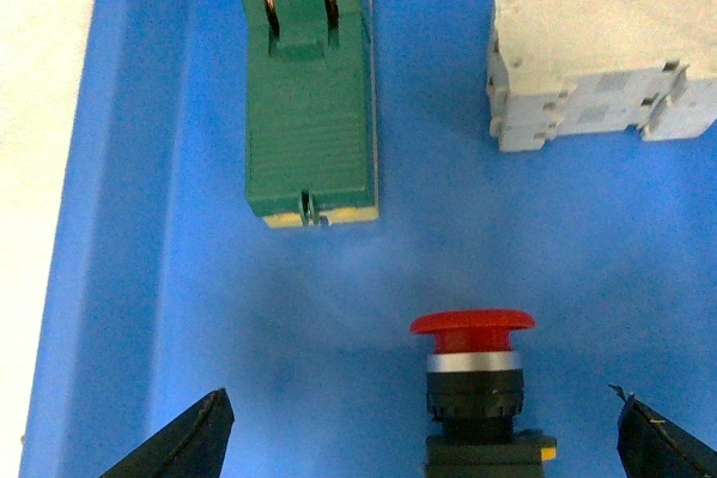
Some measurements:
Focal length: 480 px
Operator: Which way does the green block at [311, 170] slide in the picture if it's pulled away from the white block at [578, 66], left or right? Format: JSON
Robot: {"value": "left"}
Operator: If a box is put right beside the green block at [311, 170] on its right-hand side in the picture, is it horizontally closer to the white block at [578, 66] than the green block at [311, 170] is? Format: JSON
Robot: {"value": "yes"}
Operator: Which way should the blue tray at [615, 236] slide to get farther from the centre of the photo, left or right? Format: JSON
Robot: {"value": "right"}
